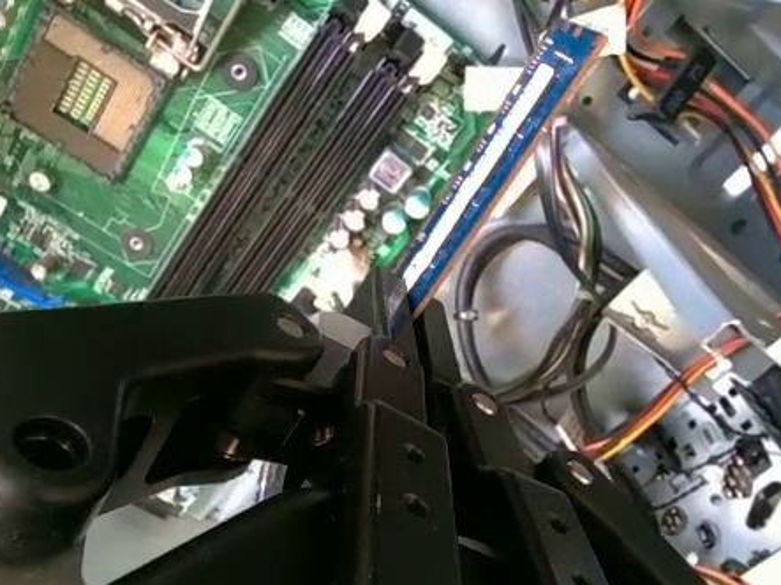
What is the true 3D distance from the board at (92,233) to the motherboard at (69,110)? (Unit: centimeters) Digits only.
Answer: 4.5
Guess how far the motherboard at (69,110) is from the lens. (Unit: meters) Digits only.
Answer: 0.234
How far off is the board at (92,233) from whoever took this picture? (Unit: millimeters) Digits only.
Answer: 257
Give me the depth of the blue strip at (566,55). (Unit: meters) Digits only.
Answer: 0.132
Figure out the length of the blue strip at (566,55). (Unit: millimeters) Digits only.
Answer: 61
